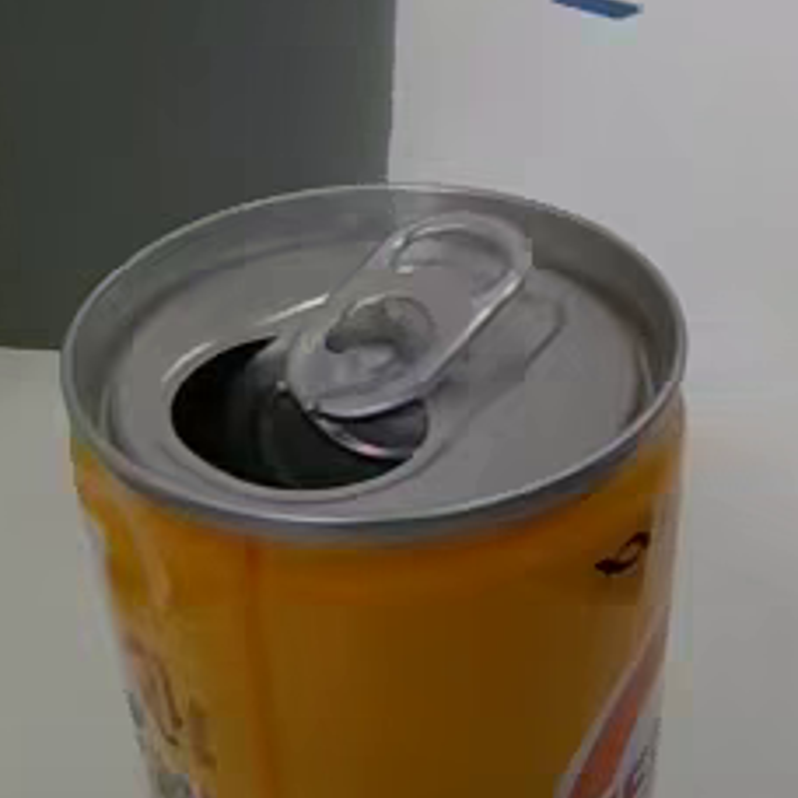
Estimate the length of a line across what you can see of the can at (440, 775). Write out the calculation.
Actual size: about 4.6 cm
Edge pixels: (148, 775), (656, 775)
Apparent size = 656 - 148 = 508 px
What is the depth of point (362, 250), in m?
0.131
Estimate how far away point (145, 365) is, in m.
0.116
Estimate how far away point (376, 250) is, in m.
0.128
